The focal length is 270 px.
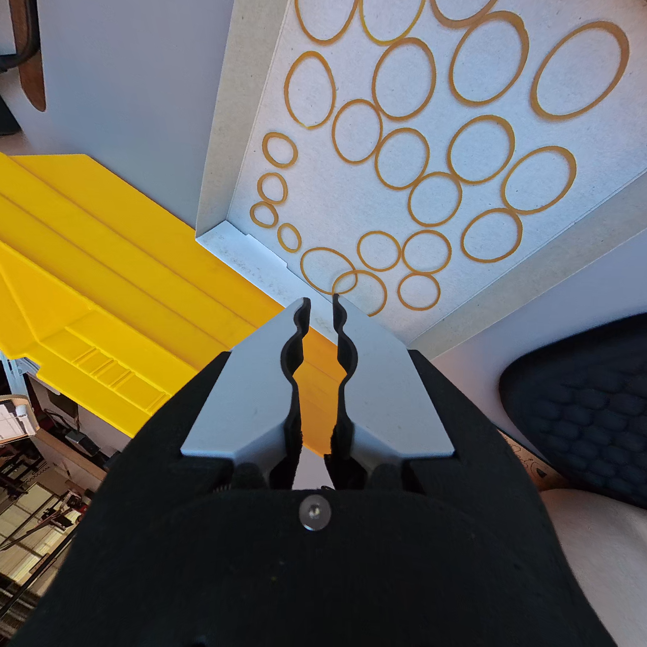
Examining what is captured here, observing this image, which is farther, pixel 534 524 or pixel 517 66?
pixel 517 66

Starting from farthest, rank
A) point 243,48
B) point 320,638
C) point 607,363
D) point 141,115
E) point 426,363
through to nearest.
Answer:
point 141,115 > point 607,363 > point 243,48 > point 426,363 > point 320,638

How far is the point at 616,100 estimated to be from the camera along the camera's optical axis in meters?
0.104

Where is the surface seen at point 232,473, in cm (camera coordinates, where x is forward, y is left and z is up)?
(6.2, 2.1, -3.5)

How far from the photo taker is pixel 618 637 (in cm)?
15.2

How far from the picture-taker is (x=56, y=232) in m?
0.155

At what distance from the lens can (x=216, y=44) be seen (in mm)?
141

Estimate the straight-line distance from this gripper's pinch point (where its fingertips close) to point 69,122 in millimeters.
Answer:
240

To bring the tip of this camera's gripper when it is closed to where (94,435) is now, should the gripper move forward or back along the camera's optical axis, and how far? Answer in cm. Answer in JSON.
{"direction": "forward", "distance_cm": 83.6}

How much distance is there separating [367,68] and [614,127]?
4.14 inches

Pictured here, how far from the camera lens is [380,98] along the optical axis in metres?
0.130

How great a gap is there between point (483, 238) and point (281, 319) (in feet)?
0.395

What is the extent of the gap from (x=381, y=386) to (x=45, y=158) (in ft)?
0.886

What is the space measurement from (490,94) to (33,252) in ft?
0.758

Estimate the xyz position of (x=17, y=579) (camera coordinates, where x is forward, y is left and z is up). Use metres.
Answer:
(3.691, 4.163, -3.480)

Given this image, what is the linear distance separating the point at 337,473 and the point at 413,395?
9.3 cm

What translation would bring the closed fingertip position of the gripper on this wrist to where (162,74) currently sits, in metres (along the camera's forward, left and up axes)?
(0.007, 0.094, 0.132)

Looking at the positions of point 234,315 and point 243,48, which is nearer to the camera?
point 243,48

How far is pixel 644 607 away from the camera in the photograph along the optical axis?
6.22 inches

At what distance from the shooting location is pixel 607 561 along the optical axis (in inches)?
6.83

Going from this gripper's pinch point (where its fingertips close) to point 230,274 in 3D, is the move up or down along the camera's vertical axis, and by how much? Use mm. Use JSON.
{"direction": "up", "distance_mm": 23}

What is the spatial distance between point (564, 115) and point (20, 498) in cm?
673.1

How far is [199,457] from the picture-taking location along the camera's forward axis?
0.209 ft

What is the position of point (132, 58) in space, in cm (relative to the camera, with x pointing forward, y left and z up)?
(16.1, 11.3, 15.7)

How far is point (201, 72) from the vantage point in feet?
0.496

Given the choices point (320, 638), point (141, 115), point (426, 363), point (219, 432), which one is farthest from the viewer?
point (141, 115)

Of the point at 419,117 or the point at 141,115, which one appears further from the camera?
the point at 141,115
